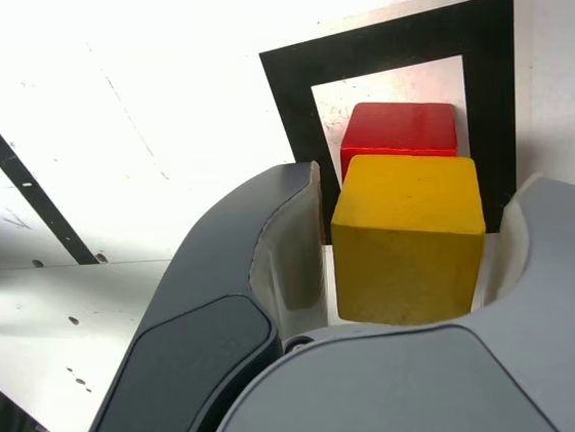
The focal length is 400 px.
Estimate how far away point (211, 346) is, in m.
0.067
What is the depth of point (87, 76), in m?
0.193
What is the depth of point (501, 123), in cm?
16.2
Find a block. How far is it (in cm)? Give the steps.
Location: (407, 224)
Endpoints: (332, 238), (482, 242)
Span in pixels = sqrt((482 - 332)**2 + (242 - 238)**2) = 150 px
Physical span ~ 4.0 cm
Depth = focal length * physical span / span in pixels = 400 * 4.0 / 150 = 10.7 cm
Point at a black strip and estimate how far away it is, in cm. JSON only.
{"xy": [13, 167], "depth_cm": 24.3}
